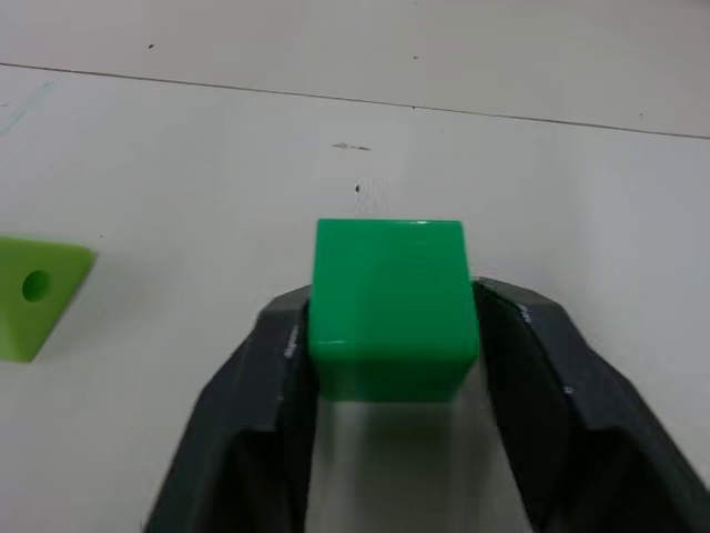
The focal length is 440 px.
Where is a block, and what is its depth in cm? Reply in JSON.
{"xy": [393, 321], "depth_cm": 7.3}
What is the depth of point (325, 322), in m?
0.074
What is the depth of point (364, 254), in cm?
8.2
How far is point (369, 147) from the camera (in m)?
0.138
